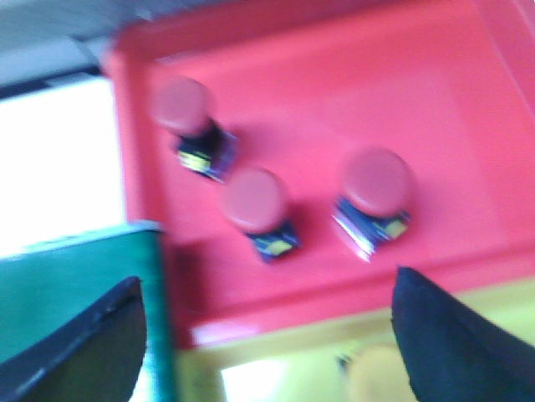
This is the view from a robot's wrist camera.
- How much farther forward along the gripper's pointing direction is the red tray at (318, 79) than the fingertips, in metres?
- 0.249m
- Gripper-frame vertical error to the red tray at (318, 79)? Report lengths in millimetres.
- 38mm up
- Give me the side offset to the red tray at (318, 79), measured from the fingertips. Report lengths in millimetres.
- 39mm to the right
